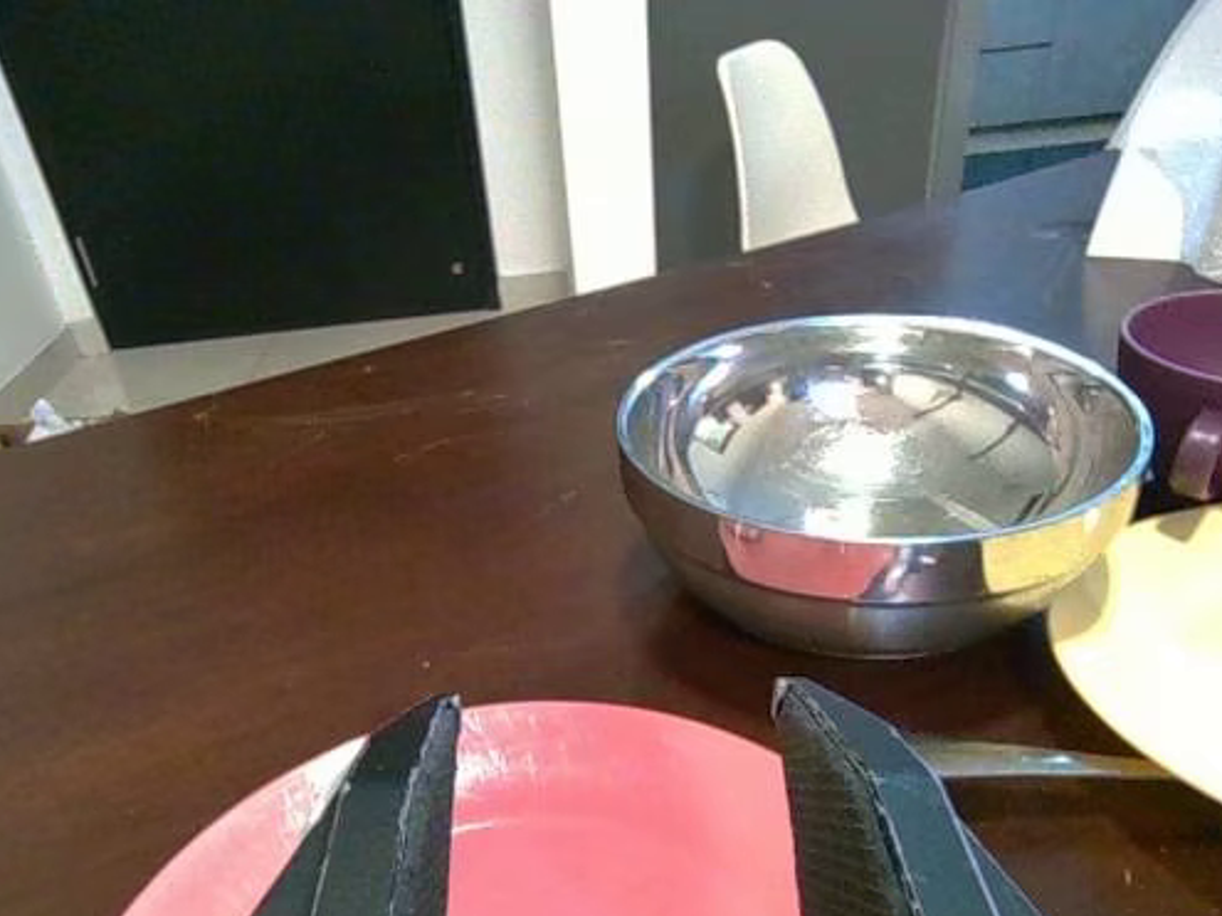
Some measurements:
Find the distance between the steel bowl @ 882,487 and the camera. (in centimeters) Roughly is fine. Just the number.

35

Any idea how wide the steel bowl @ 882,487 is? (in centimeters) Roughly is fine. Just the number.

15

